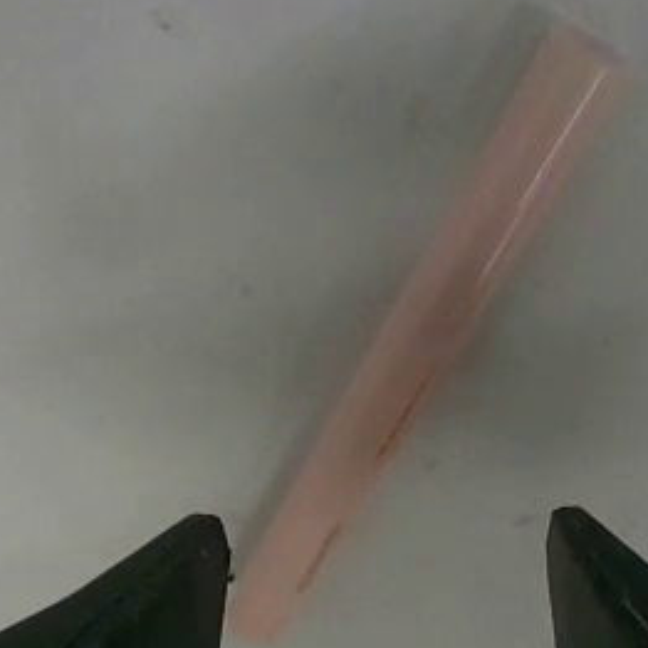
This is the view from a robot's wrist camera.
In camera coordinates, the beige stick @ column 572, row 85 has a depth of 13.8 centimetres.
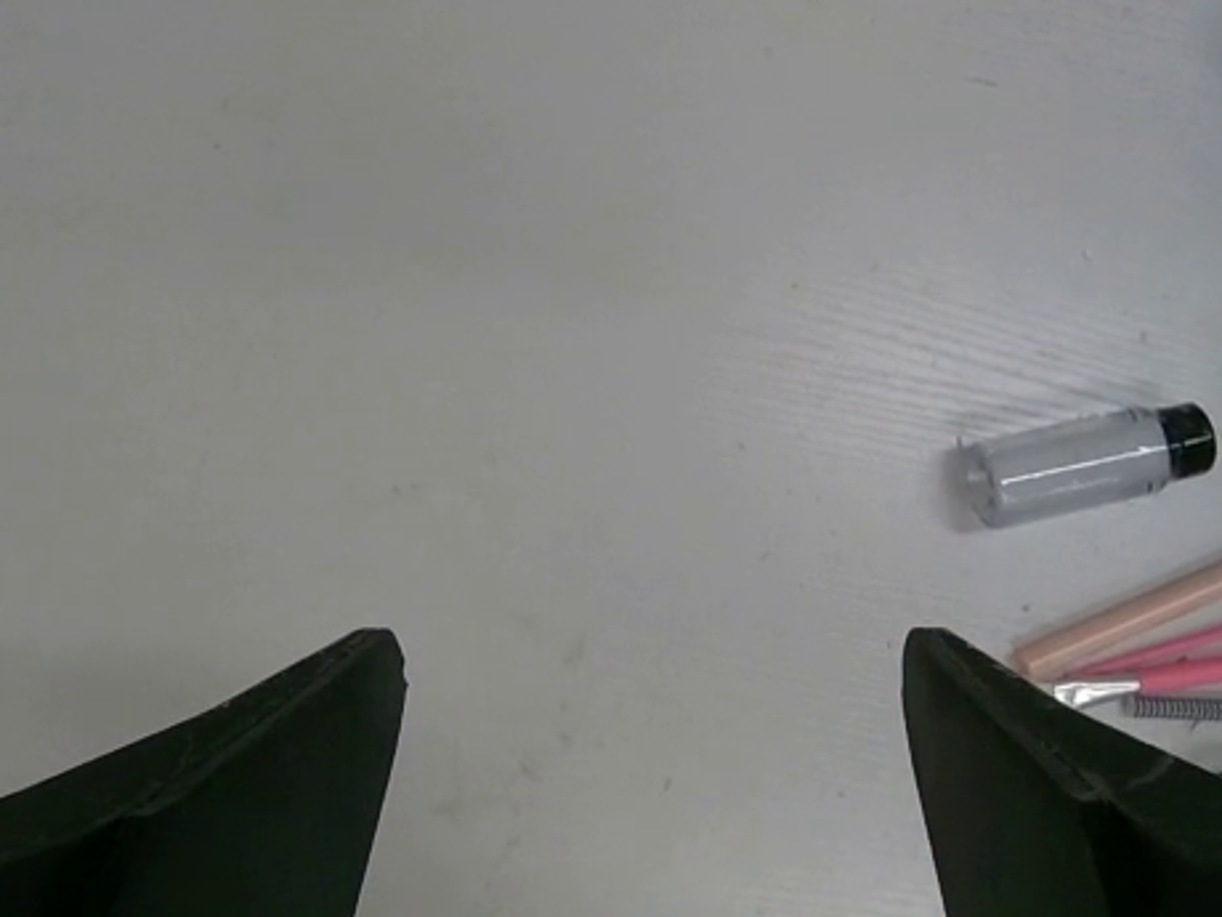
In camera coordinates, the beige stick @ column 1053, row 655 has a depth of 42.3 centimetres.
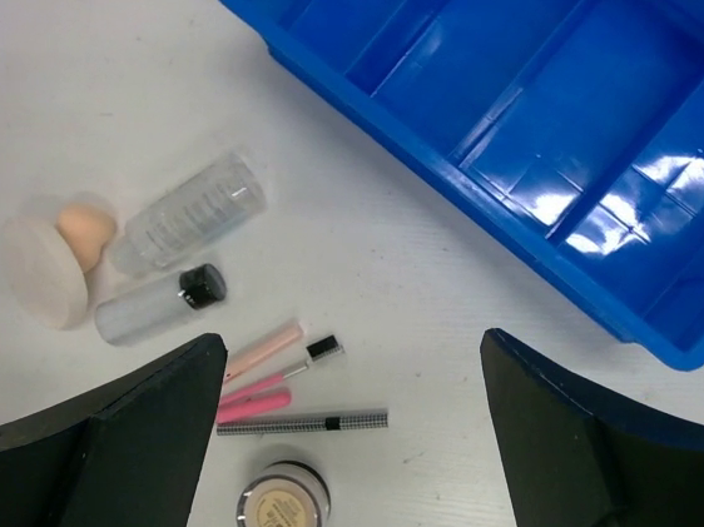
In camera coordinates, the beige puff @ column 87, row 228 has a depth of 35.9 centimetres.
